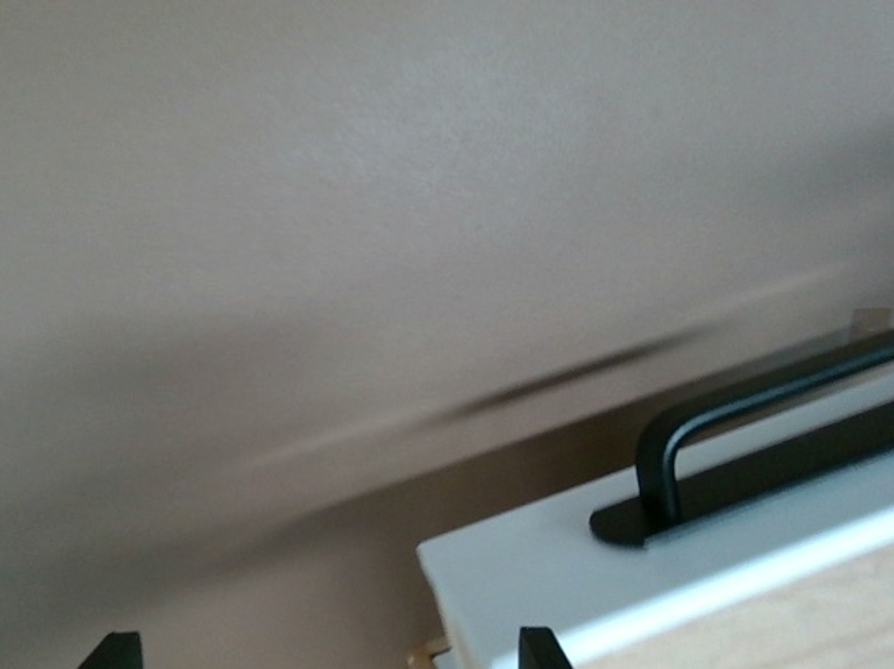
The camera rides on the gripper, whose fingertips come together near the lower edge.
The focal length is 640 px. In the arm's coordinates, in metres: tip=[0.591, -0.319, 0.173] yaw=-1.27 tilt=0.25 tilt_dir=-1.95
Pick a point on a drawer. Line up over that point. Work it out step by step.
Drawer: at (583, 566)
Where the gripper would land: (288, 440)
Error right in the image: about 0.087 m
Error up in the image: about -0.006 m
Image right, in the arm's axes = (cos(yaw), sin(yaw)) = (cos(-1.27), sin(-1.27)) = (0.296, -0.955)
Image up, in the arm's axes = (-sin(yaw), cos(yaw)) = (0.955, 0.296)
Move = error right * image right + error up * image up = 0.087 * (0.296, -0.955) + (-0.006) * (0.955, 0.296) = (0.020, -0.085) m
New position = tip + move = (0.591, -0.319) + (0.020, -0.085) = (0.611, -0.404) m
Distance to move = sqrt(0.020^2 + (-0.085)^2) = 0.087 m
Already lined up (within 0.02 m)? 0.087 >= 0.02, so no
